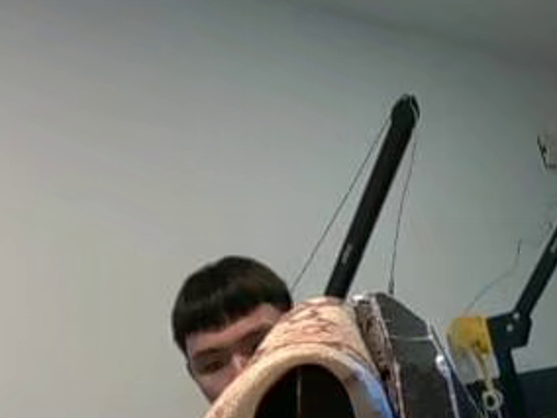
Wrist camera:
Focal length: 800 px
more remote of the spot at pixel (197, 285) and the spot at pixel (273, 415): The spot at pixel (197, 285)
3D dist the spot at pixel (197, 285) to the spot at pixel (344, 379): 97 centimeters
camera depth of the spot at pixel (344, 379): 8 centimeters
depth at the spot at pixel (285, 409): 8 centimeters
